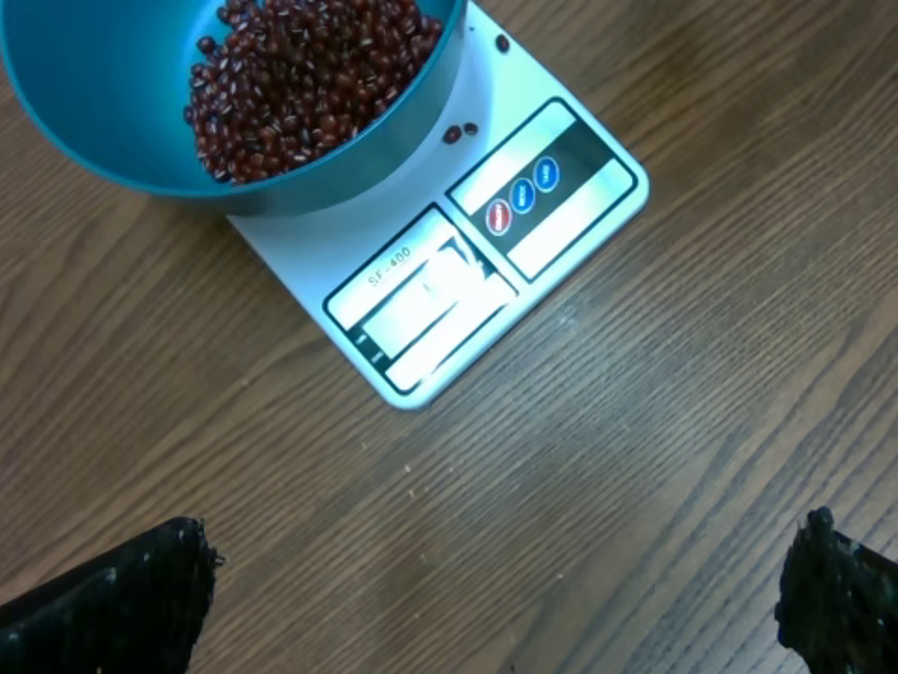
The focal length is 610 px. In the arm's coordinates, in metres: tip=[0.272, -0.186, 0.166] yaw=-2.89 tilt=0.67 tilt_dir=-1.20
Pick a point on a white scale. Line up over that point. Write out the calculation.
White scale: pixel (423, 263)
Spot straight below the gripper: (542, 498)
Offset right in the image ≈ -0.050 m
Offset up in the image ≈ 0.100 m
Image right, in the arm's axes = (cos(yaw), sin(yaw)) = (cos(-2.89), sin(-2.89)) = (-0.969, -0.249)
Image up, in the arm's axes = (-sin(yaw), cos(yaw)) = (0.249, -0.969)
Move = offset right * image right + offset up * image up = -0.050 * (-0.969, -0.249) + 0.100 * (0.249, -0.969) = (0.073, -0.084) m
New position = tip + move = (0.272, -0.186) + (0.073, -0.084) = (0.345, -0.270) m
Distance to move = sqrt(0.073^2 + (-0.084)^2) = 0.111 m
Lined up before the move (within 0.02 m)? 0.111 >= 0.02, so no
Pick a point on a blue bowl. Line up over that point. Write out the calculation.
Blue bowl: pixel (100, 55)
Spot straight below the gripper: (542, 498)
Offset right in the image ≈ -0.170 m
Offset up in the image ≈ 0.171 m
Image right, in the arm's axes = (cos(yaw), sin(yaw)) = (cos(-2.89), sin(-2.89)) = (-0.969, -0.249)
Image up, in the arm's axes = (-sin(yaw), cos(yaw)) = (0.249, -0.969)
Move = offset right * image right + offset up * image up = -0.170 * (-0.969, -0.249) + 0.171 * (0.249, -0.969) = (0.207, -0.123) m
New position = tip + move = (0.272, -0.186) + (0.207, -0.123) = (0.479, -0.309) m
Distance to move = sqrt(0.207^2 + (-0.123)^2) = 0.241 m
Lined up before the move (within 0.02 m)? 0.241 >= 0.02, so no
